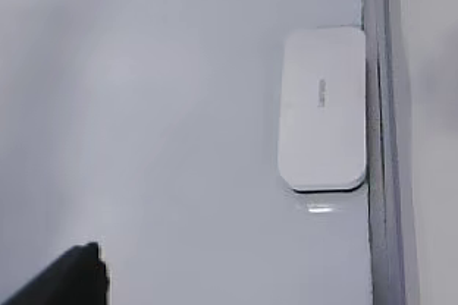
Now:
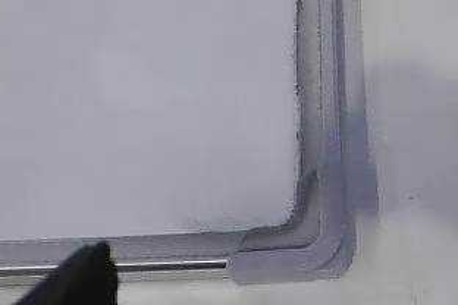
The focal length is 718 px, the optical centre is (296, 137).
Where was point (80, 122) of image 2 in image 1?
out of view
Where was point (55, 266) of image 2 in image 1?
out of view
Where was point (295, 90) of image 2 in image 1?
out of view
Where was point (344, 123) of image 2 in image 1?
out of view
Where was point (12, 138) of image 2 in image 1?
out of view
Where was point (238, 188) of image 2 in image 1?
out of view
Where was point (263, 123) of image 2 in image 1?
out of view
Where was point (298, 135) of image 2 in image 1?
out of view
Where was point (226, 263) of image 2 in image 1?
out of view
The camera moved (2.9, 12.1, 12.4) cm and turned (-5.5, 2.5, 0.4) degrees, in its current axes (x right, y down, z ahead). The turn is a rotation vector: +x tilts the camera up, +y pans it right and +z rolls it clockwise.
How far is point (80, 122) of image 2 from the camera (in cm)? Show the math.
Match in image 1: out of view, so can't triangulate
Depth: about 34.5 cm
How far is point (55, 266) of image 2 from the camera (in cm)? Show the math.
Match in image 1: out of view, so can't triangulate
Depth: about 30.9 cm
